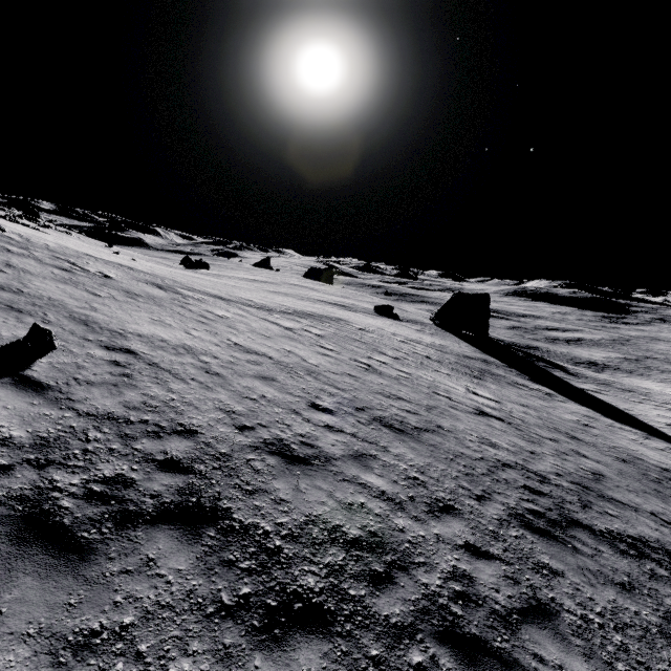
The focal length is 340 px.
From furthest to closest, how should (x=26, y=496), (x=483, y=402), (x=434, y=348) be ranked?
(x=434, y=348) → (x=483, y=402) → (x=26, y=496)

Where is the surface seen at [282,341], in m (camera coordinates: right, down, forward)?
(-2.45, 0.27, 15.55)

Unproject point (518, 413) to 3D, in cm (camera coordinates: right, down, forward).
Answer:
(897, 383, 1645)

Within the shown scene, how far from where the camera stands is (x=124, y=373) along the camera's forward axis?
8375 millimetres

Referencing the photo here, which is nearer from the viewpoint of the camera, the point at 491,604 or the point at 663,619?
the point at 491,604

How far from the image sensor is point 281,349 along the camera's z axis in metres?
14.2

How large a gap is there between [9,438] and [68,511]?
1897mm

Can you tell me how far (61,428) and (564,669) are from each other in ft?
28.9

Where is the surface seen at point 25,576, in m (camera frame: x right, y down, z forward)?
(-3.52, 2.73, 3.81)

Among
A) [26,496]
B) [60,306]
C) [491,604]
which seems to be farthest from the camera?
[60,306]

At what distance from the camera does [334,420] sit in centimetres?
957

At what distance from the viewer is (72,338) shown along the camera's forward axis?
9.23 metres

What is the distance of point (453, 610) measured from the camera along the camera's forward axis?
507 cm

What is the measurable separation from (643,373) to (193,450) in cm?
10592

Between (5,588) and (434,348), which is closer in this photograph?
(5,588)

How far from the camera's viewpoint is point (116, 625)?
144 inches

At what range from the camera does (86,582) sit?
3.95 m

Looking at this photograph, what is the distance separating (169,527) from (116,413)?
3.11m

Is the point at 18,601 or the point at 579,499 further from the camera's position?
the point at 579,499

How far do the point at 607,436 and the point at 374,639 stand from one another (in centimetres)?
1999

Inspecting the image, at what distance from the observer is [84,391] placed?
7230 millimetres

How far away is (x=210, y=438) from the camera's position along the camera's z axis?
7.08 m

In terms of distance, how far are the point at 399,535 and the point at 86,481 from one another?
5319 millimetres
